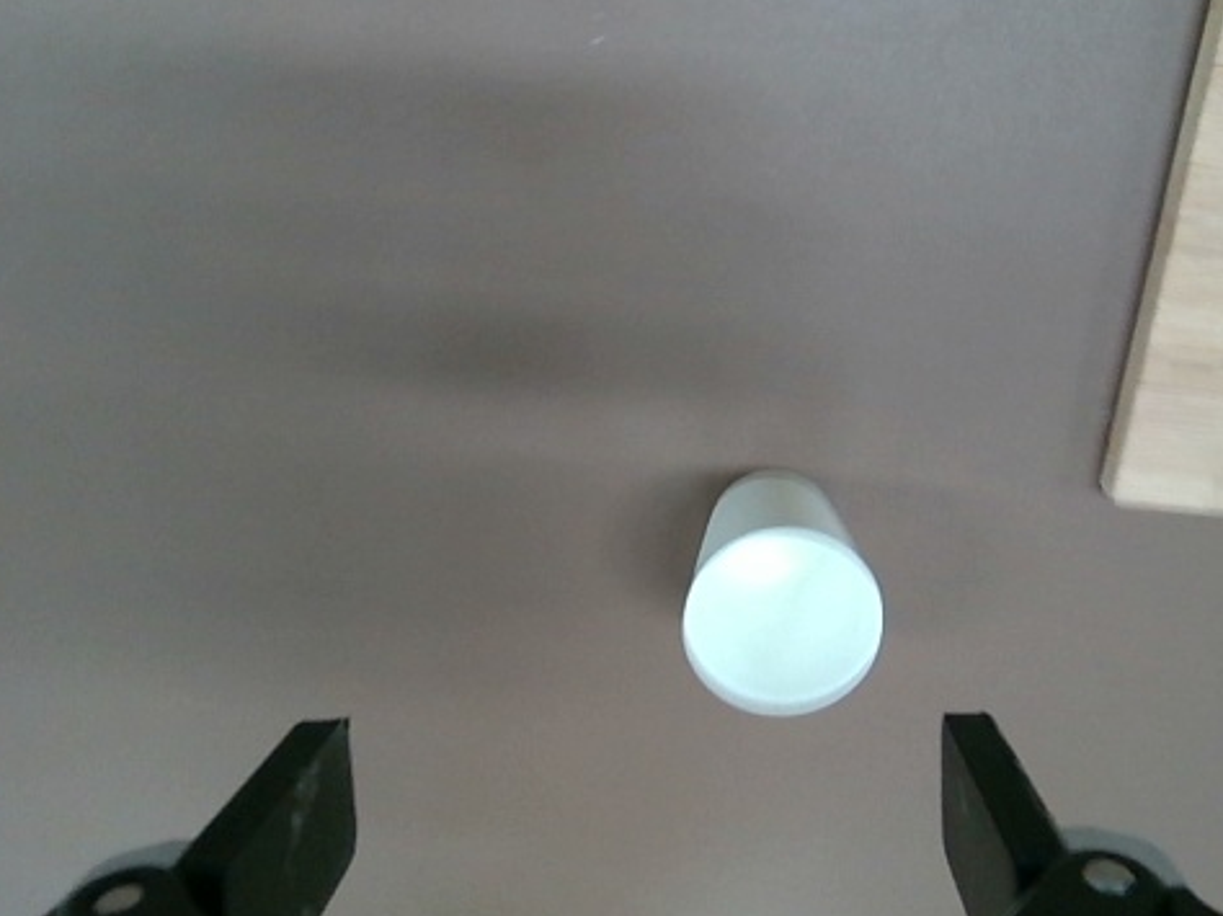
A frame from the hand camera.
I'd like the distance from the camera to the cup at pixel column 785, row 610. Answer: The camera is 37.5 centimeters from the cup at pixel column 785, row 610.
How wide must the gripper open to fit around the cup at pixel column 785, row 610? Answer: Something like 7.2 centimeters.
